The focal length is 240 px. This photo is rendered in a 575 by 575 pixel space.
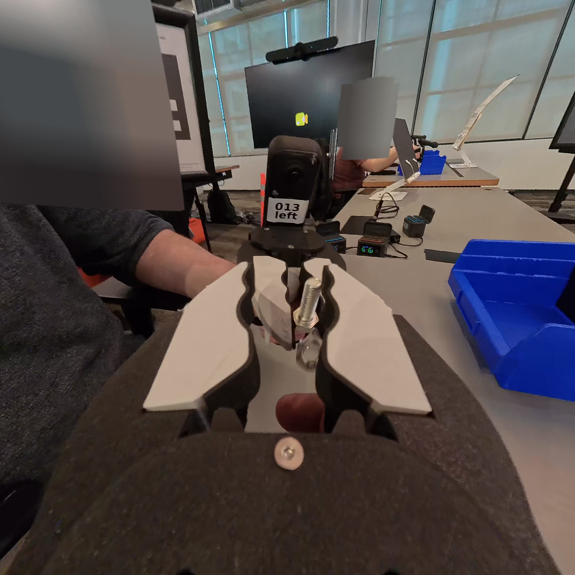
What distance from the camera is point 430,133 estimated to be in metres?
4.02

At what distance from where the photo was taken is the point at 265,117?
3431 mm

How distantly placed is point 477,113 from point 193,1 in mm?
4491

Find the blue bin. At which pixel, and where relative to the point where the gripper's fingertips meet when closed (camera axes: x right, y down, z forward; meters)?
(513, 327), offset (0.325, 0.068, 0.205)

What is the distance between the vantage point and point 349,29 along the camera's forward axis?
355.6 centimetres

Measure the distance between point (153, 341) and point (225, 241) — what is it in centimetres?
300.8

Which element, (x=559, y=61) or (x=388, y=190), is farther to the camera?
(x=559, y=61)

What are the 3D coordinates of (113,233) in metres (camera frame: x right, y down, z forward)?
(-0.250, -0.078, 0.346)

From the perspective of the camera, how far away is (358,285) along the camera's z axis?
0.352 ft

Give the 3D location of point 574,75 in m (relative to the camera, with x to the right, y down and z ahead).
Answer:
(3.774, -2.785, 3.171)

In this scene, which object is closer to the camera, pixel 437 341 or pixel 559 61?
pixel 437 341

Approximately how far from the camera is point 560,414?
24.1 cm

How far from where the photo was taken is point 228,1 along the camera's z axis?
342.7cm

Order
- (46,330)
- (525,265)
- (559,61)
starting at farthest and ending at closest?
(559,61), (525,265), (46,330)

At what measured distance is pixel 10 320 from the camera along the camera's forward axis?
0.658 feet

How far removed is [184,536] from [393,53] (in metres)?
5.38

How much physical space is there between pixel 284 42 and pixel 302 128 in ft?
6.71

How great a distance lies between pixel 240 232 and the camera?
318.2cm
